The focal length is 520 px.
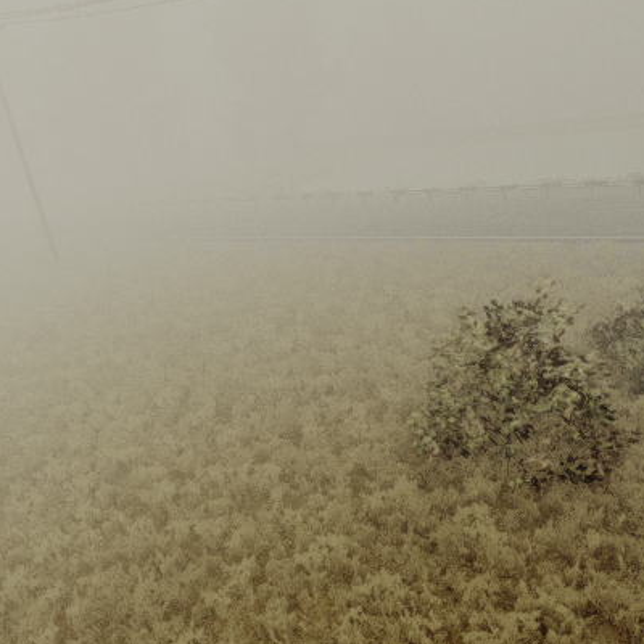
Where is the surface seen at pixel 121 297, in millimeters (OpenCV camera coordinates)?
(-7943, -1017, 19718)

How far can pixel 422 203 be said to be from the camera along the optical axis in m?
29.9

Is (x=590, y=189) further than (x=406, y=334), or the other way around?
(x=590, y=189)

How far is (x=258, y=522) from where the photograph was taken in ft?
28.9

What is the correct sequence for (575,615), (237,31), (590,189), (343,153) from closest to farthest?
1. (575,615)
2. (590,189)
3. (237,31)
4. (343,153)

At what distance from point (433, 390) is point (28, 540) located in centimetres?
800

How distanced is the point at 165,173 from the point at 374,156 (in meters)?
27.0

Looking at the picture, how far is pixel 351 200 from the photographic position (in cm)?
3391

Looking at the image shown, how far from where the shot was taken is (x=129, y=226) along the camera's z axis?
34321 mm

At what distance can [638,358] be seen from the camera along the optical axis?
428 inches

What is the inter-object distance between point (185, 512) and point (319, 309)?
877cm

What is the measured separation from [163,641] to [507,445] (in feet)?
21.5

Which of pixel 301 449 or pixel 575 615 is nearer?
pixel 575 615

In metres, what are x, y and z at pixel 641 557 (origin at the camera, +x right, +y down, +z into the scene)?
(4.42, 3.27, 7.63)

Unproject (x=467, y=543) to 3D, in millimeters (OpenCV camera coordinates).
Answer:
(2234, 3431, 8290)

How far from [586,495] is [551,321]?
295cm

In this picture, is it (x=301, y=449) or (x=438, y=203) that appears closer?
(x=301, y=449)

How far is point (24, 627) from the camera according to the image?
737 centimetres

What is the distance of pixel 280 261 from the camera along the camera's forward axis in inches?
899

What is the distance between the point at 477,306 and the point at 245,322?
7.30m

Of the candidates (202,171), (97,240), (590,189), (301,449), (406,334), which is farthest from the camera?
(202,171)
